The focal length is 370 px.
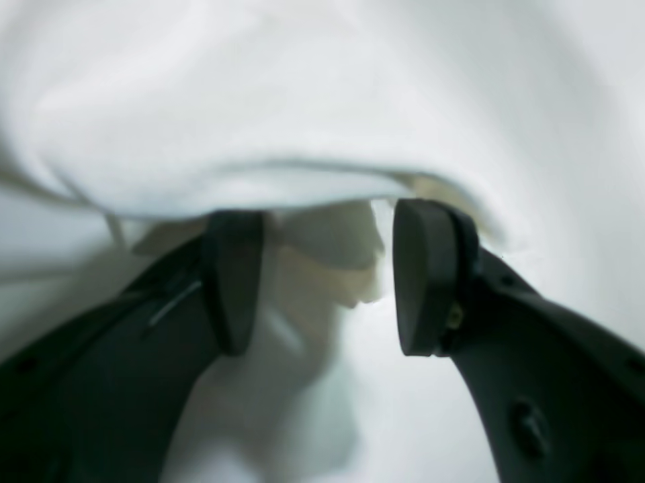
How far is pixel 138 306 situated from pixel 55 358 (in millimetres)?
15

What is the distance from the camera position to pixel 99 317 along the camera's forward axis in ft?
0.216

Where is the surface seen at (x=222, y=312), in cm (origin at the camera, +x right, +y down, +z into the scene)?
(-2.4, 1.7, 8.8)

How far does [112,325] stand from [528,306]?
0.247ft

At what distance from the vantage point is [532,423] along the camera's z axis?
66 millimetres

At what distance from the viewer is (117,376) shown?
0.065 m

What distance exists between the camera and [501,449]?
0.242 ft

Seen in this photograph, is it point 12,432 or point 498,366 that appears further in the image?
point 498,366

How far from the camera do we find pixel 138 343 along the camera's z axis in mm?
70

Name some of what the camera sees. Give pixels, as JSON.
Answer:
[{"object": "t-shirt", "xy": [236, 135]}]

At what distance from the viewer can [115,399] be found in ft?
0.213

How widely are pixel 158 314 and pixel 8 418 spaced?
0.029 meters

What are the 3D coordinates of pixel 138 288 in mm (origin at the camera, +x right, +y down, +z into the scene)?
(-38, 10, 76)

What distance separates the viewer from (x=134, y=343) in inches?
2.71

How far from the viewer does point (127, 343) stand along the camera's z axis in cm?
6.7

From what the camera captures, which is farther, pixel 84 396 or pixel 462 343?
pixel 462 343

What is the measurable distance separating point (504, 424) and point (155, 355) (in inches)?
2.86
